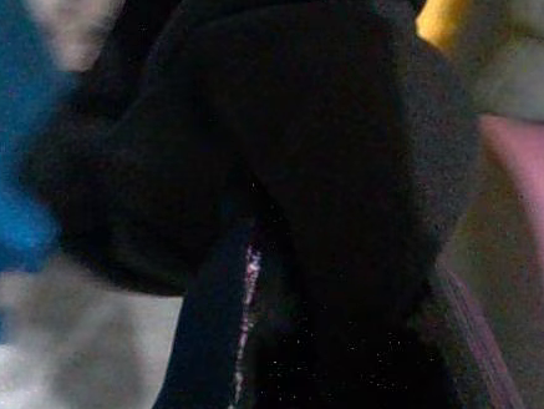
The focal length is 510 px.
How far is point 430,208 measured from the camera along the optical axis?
62 millimetres

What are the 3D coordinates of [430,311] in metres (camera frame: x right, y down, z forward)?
(0.019, 0.013, 0.062)

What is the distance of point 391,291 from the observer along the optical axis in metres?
0.063

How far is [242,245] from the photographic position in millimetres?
66

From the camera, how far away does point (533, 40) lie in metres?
0.371

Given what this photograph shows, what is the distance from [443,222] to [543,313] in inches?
13.99

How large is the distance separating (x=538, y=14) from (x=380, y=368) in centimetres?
39.1

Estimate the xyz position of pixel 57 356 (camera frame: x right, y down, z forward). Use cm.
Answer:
(-27.3, 19.3, 65.2)

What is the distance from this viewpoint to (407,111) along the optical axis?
0.064 meters

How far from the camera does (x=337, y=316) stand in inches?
2.54

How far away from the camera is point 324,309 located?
0.213 ft

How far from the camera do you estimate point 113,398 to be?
64.3 cm

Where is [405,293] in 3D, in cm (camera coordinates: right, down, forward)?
(1.6, 1.1, 6.2)

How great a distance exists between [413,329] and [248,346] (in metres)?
0.020

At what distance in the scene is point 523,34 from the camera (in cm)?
37.5

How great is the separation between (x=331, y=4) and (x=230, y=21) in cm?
1.9
